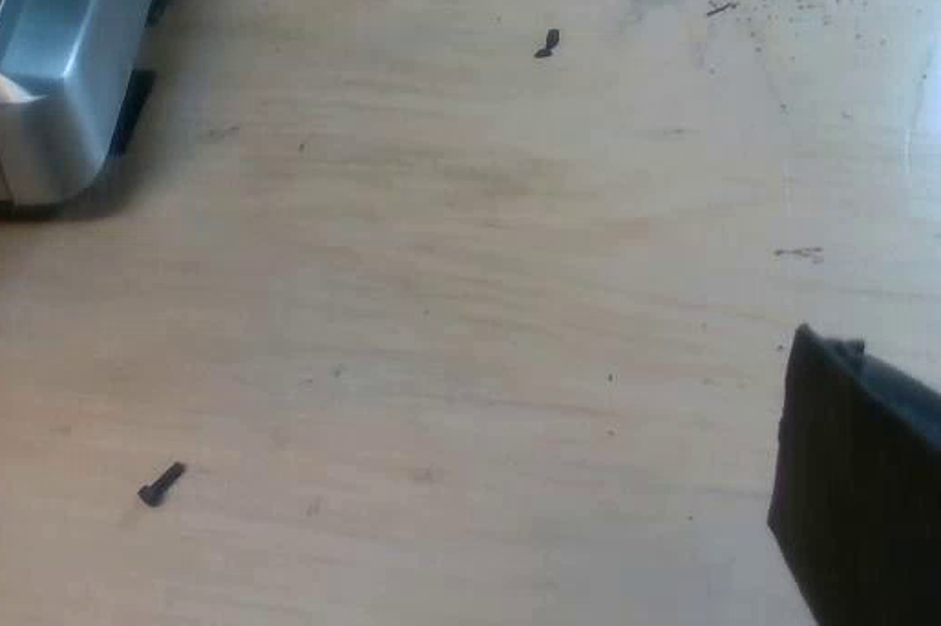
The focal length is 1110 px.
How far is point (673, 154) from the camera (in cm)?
34.0
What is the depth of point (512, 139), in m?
0.352
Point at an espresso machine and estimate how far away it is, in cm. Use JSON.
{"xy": [46, 61], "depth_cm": 32.1}
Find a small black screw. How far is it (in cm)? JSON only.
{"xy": [159, 484], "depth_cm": 30.2}
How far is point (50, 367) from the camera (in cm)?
32.9
